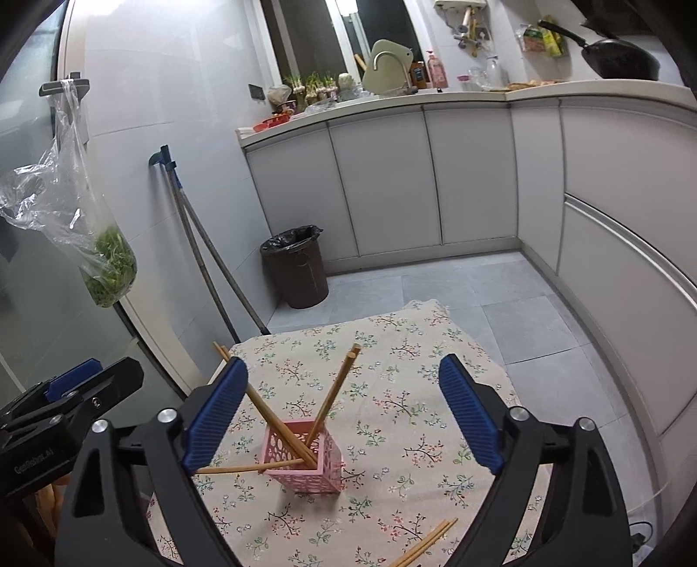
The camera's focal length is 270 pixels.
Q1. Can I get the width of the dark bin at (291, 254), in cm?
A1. 22.3

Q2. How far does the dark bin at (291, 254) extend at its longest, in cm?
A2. 36.5

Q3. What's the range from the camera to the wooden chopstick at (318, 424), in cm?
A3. 27.8

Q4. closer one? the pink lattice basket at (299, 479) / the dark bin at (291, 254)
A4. pink lattice basket

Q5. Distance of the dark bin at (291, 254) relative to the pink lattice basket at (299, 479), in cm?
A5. 87.2

